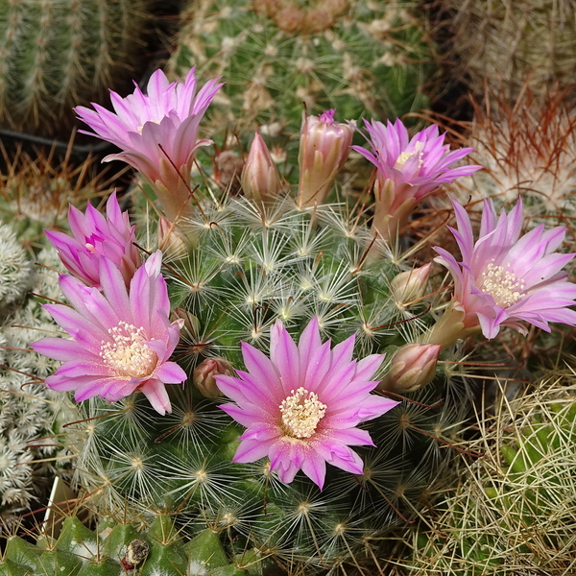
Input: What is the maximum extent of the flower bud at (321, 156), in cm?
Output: 2.0 centimeters
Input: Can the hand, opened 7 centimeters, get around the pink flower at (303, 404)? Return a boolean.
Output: true
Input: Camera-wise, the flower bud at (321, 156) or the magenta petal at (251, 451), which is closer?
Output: the magenta petal
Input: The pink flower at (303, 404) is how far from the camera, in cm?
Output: 16.5 centimeters
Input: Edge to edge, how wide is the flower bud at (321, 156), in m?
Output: 0.010 meters
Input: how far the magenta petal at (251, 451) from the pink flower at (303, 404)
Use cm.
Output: 1.5 centimeters
